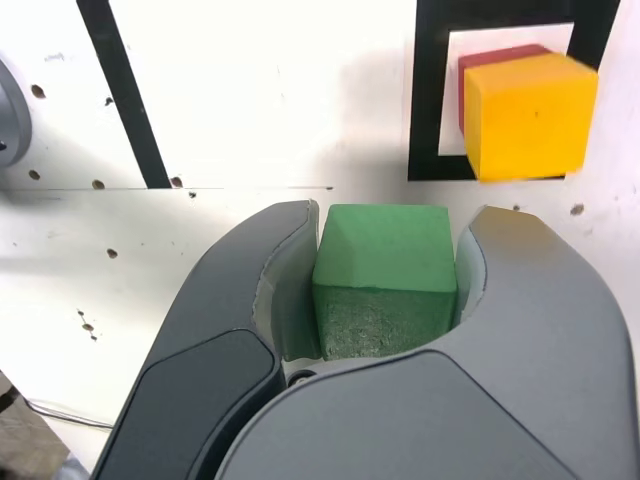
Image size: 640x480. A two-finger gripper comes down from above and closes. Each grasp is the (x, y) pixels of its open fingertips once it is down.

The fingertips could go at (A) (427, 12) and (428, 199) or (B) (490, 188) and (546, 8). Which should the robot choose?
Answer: B

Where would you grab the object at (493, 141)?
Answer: [[507, 191], [536, 2]]

